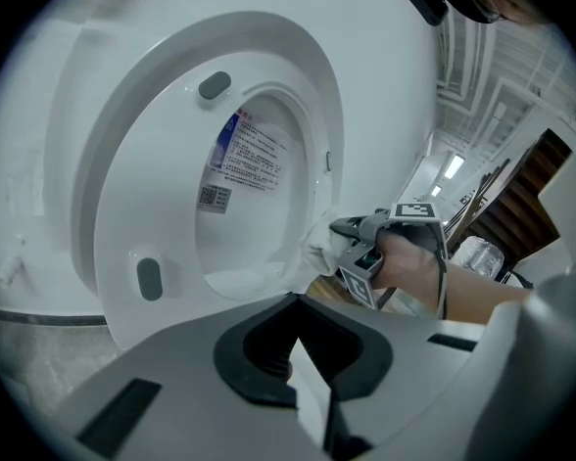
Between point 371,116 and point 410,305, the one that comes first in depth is point 371,116.
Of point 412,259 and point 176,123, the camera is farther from point 412,259.
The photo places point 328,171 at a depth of 27 centimeters.
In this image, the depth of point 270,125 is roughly 21 centimeters.
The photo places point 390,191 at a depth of 140 centimeters.
